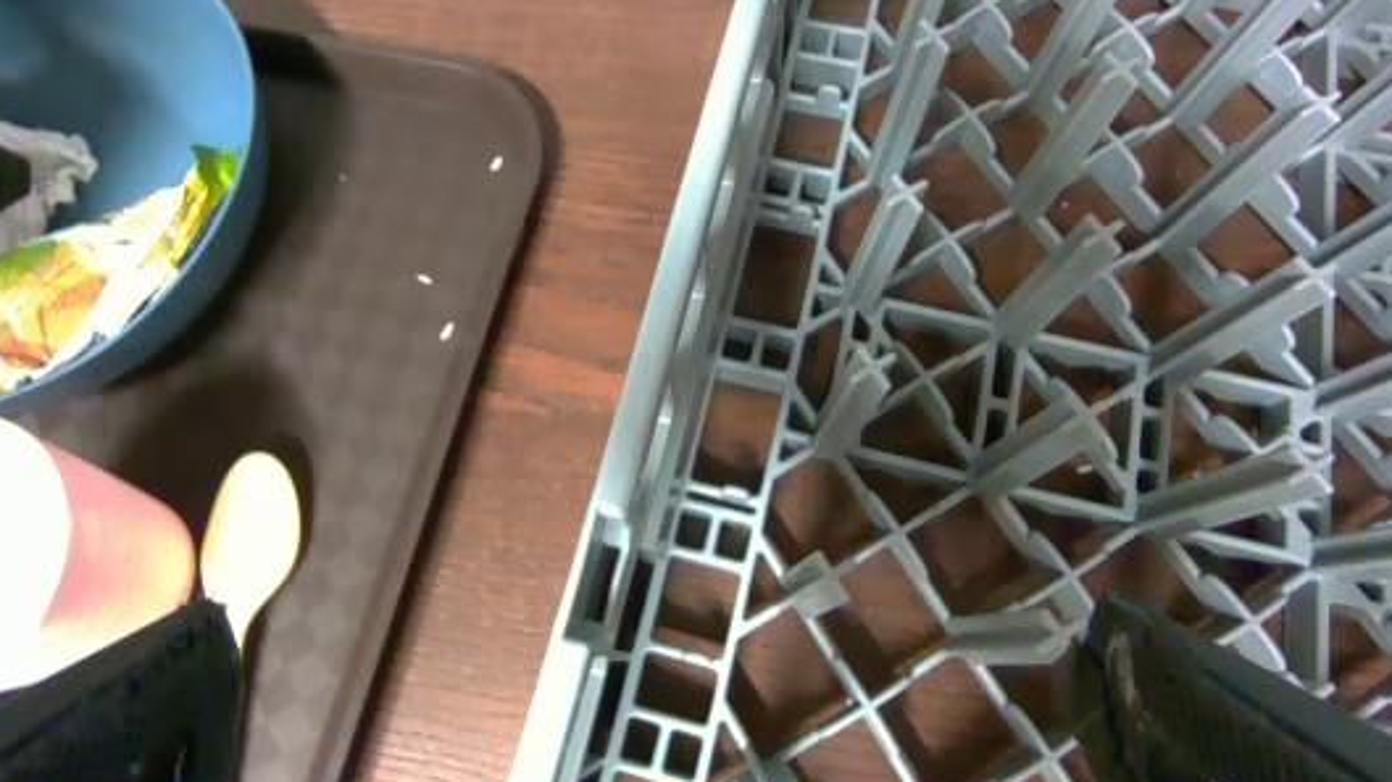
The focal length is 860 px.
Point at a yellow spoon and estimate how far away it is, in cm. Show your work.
Position in the image: (248, 551)
Edges: (207, 537), (293, 560)
Size in pixels = √((293 − 207)² + (560 − 537)²) = 89 px
True size ≈ 3.2 cm
Depth = focal length × true size / size in pixels = 860 × 3.2 / 89 = 30.9 cm
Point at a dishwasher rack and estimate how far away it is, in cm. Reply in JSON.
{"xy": [1061, 354], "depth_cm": 29.6}
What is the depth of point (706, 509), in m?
0.283
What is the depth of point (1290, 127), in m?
0.238
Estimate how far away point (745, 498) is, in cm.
28.3
